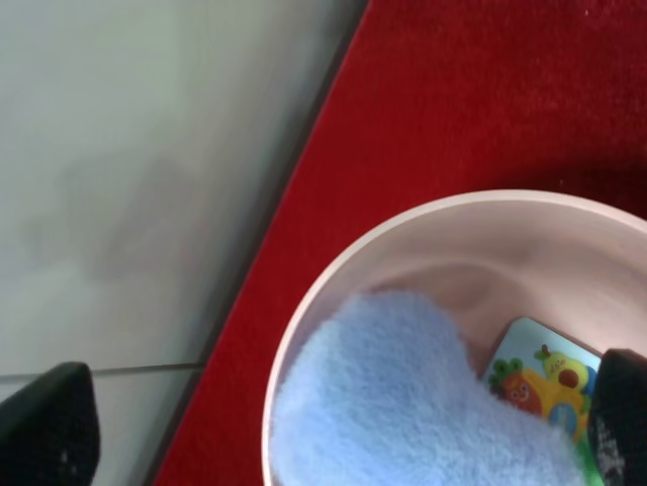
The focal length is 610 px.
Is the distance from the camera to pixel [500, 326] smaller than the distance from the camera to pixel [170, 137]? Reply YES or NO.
YES
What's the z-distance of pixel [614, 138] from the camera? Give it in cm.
24.4cm
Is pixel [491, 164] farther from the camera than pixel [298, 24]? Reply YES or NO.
NO
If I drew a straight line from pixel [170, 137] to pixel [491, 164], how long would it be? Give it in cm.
15.2cm
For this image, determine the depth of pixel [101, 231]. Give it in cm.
28.5cm
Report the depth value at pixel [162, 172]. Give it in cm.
30.1cm
